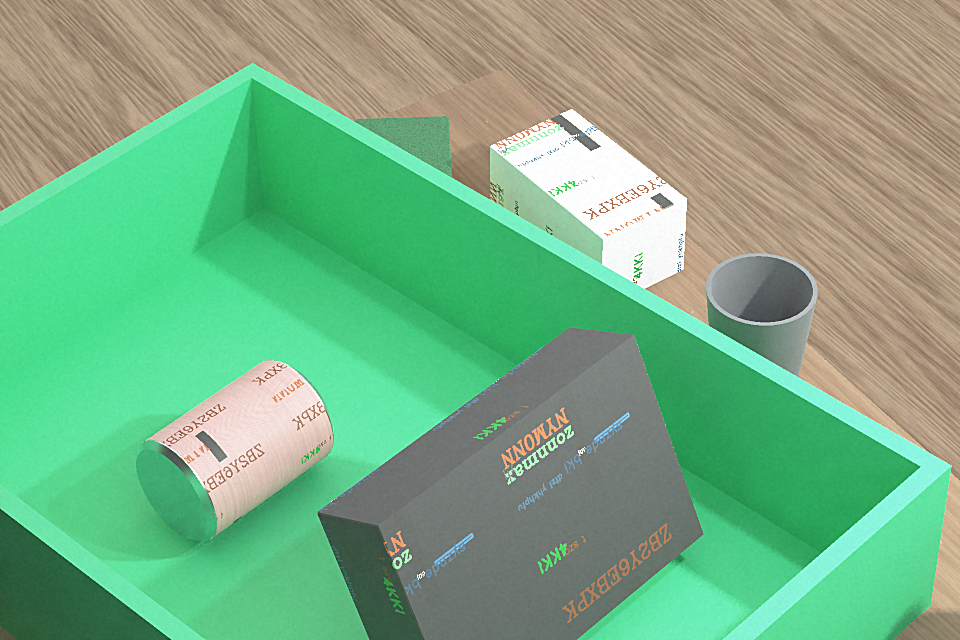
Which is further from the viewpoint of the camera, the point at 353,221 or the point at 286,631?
the point at 353,221

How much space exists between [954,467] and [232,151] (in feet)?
4.36

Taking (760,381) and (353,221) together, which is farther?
(353,221)

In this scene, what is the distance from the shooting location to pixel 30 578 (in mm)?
1518

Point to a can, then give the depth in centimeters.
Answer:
(235, 450), 160.5 centimeters

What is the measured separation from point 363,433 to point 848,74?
1915 mm

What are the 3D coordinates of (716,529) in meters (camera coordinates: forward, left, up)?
(1.639, -0.150, -0.133)

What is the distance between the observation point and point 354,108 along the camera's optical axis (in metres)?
3.45

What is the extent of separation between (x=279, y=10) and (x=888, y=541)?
2.26m

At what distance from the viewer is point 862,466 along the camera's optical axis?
1.55 m

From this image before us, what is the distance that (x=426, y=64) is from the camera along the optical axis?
3.52 metres

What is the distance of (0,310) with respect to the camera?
172.9 cm

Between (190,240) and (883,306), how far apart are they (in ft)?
4.80

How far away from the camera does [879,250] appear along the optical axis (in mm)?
3211

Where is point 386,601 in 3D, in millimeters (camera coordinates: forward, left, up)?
(1469, 53, -160)

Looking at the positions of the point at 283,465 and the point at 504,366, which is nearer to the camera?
the point at 283,465

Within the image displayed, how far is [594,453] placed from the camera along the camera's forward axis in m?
1.54

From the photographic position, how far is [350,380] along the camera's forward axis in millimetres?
1749
